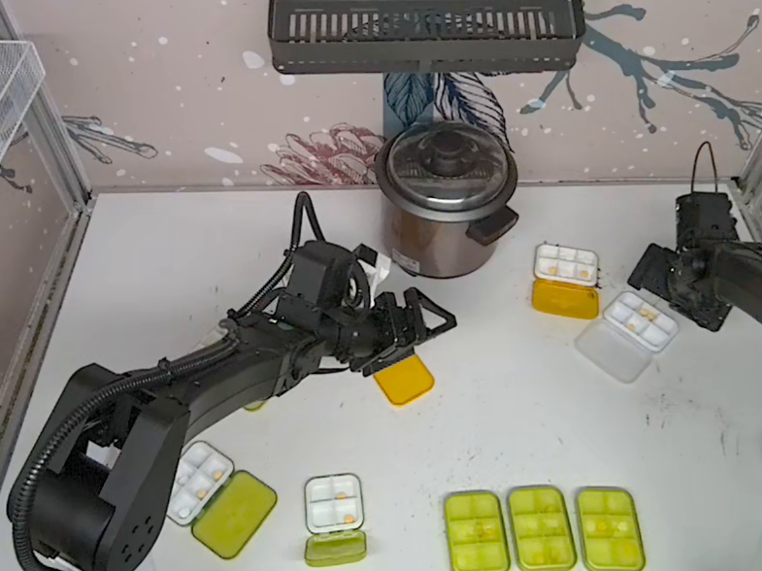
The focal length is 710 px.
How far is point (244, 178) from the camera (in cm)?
126.7
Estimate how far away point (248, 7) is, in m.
1.023
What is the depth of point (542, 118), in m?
1.184
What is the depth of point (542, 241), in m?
1.159
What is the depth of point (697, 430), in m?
0.952
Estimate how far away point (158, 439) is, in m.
0.484
